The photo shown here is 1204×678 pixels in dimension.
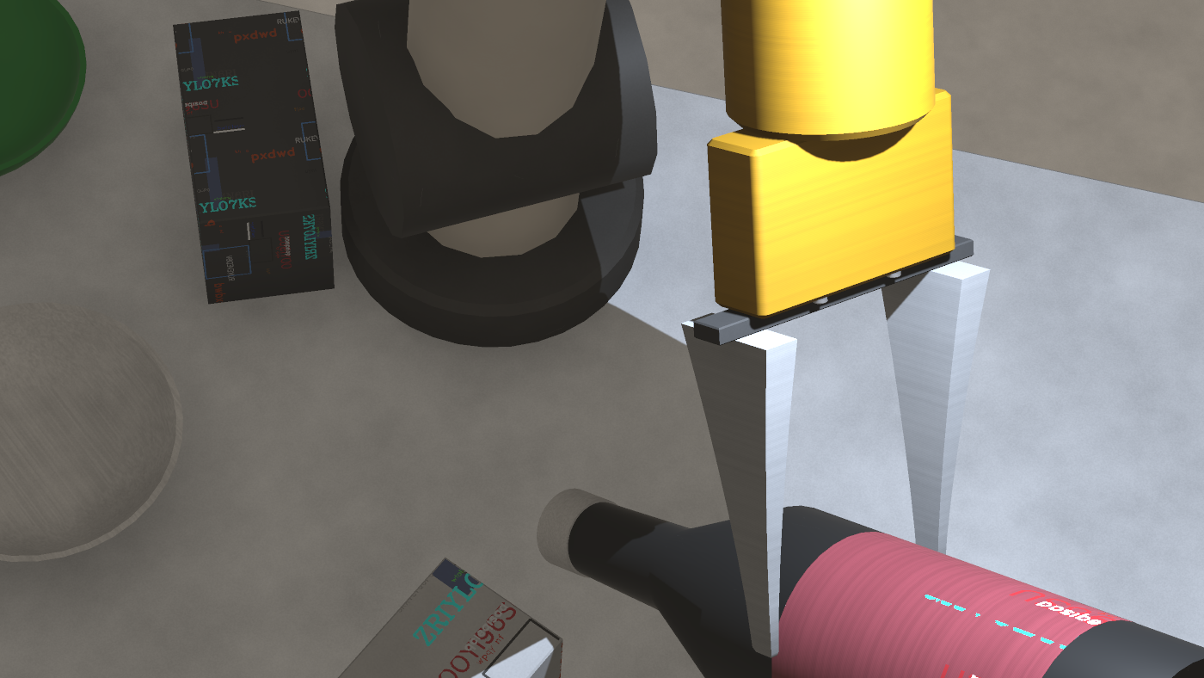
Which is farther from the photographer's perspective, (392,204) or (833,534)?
(392,204)

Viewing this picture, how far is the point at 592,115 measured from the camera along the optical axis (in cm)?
149.1

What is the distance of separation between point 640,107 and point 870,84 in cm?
43.9

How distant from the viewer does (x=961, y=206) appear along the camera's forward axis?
1.641 metres

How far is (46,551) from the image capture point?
1502 millimetres

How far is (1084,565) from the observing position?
1.540 metres

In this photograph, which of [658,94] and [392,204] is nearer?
[392,204]

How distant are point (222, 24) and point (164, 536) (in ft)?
0.809

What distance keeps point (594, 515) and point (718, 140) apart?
21.4 cm

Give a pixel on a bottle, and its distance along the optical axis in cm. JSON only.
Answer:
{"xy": [850, 602], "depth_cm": 111.8}

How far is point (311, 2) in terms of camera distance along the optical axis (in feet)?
8.855

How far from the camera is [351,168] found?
5.237 ft

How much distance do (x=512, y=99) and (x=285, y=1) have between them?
1278 mm

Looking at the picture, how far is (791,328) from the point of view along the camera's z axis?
160.1cm

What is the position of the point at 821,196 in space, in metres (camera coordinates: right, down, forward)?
(0.071, -0.046, 1.086)

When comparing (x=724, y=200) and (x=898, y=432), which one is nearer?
(x=724, y=200)

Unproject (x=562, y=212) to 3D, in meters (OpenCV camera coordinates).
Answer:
(-0.019, -0.058, 1.570)

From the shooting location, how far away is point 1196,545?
1.548m
